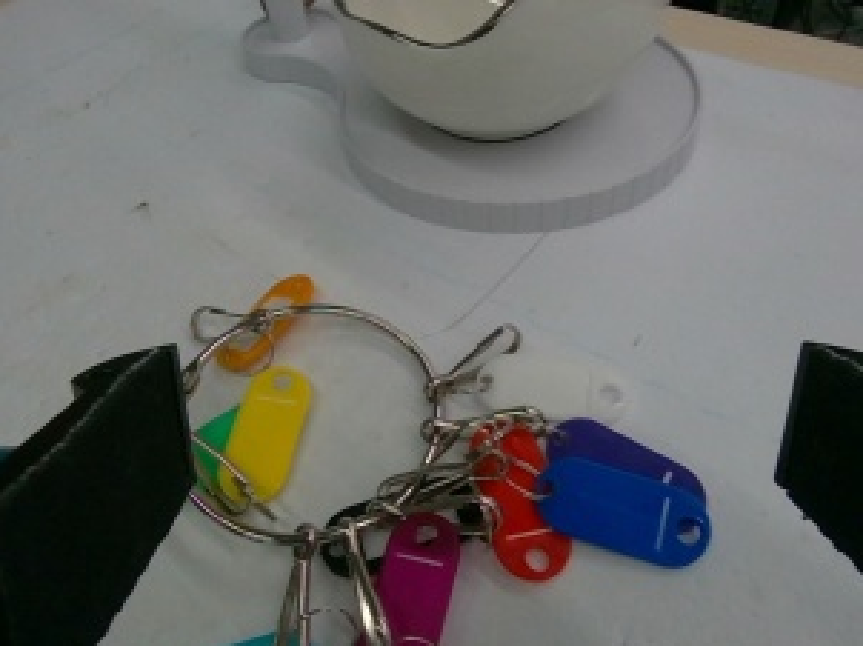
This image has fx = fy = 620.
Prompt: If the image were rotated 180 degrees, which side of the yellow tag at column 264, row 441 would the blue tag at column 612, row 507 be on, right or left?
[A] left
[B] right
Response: [A] left

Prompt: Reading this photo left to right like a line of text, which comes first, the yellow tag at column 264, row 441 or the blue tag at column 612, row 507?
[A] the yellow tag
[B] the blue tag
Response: [A] the yellow tag

